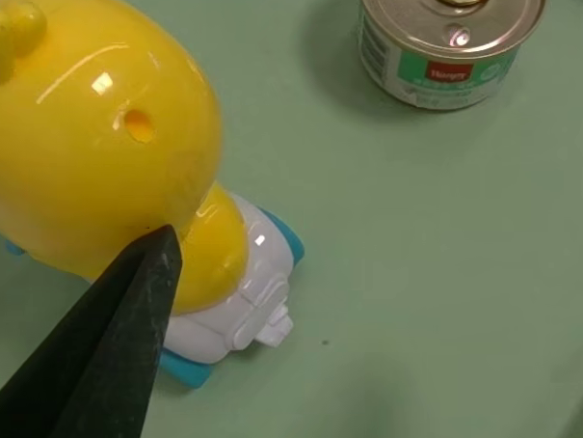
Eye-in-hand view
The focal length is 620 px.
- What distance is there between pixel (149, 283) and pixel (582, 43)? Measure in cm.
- 21.3 cm
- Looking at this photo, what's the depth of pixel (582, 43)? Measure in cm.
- 24.4 cm
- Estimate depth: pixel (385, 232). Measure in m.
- 0.219 m
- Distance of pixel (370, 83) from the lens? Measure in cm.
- 24.2 cm
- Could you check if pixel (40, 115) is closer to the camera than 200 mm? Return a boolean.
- true
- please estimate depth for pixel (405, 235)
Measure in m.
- 0.218 m
